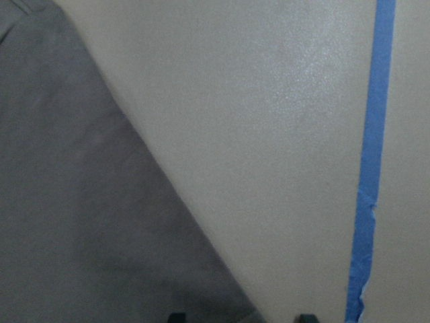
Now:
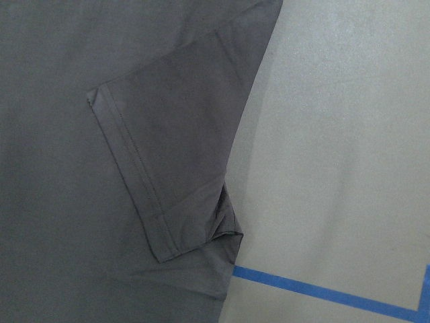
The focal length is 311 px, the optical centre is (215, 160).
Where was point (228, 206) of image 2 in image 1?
out of view
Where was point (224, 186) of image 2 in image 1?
out of view
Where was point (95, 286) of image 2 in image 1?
out of view
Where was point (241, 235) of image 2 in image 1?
out of view
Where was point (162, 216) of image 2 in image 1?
out of view
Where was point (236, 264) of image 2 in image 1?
out of view
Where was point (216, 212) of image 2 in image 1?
out of view
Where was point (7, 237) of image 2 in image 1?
out of view
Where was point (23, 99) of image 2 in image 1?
out of view
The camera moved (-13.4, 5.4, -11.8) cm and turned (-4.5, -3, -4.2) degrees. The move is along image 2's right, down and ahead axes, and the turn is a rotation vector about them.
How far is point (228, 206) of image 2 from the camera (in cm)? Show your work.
Same point in image 1: out of view, so can't triangulate
Estimated depth ≈ 27.9 cm
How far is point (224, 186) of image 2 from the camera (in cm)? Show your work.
Same point in image 1: out of view, so can't triangulate
Estimated depth ≈ 28.5 cm
